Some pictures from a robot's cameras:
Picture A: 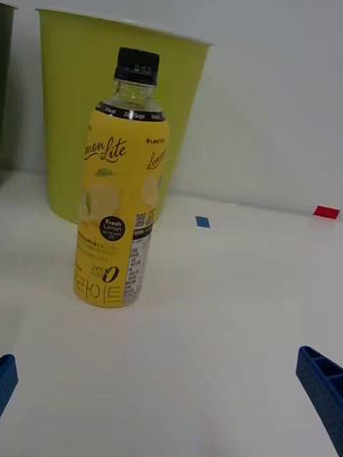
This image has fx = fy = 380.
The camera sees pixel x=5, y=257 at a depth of 14.9 inches.
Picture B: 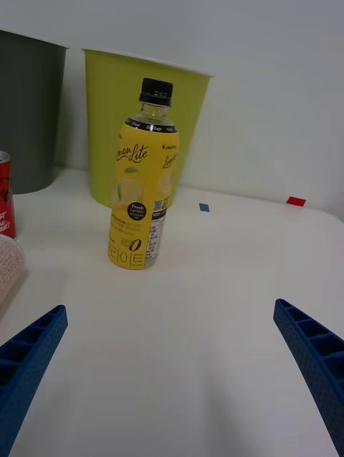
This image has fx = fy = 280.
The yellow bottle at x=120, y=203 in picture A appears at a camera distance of 11.3 inches.
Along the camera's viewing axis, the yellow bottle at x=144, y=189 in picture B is 11.2 inches out.
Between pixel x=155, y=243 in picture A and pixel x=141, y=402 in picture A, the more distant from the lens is pixel x=155, y=243 in picture A.
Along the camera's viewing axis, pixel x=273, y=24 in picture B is 19.3 inches out.
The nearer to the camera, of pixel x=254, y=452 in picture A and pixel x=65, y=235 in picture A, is pixel x=254, y=452 in picture A.
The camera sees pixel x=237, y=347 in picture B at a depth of 10.5 inches.
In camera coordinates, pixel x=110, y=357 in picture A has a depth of 11.1 inches.
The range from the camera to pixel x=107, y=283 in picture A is 12.6 inches.
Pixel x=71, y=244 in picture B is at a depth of 14.4 inches.
